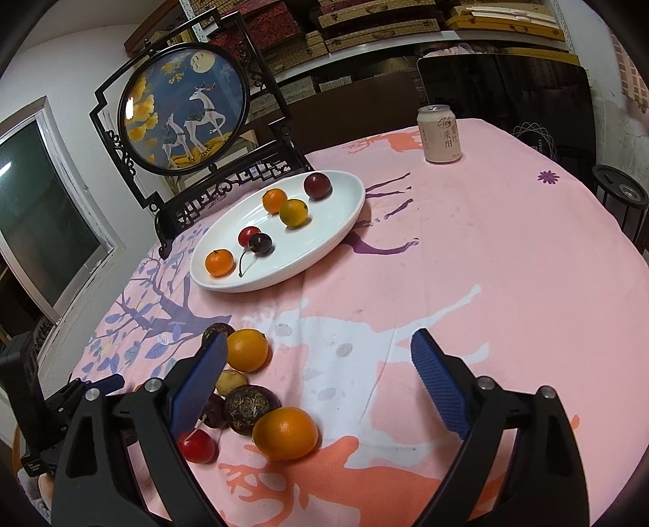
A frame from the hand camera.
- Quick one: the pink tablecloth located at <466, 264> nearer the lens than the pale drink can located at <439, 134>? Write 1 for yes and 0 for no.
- 1
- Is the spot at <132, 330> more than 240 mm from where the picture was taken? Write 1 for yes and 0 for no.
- 1
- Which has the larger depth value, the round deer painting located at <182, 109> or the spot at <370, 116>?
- Farther: the spot at <370, 116>
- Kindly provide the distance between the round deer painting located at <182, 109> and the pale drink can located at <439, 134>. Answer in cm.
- Approximately 50.0 cm.
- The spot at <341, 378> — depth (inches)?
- It's roughly 6.5 in from the lens.
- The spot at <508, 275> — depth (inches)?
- Maybe 6.4 in.
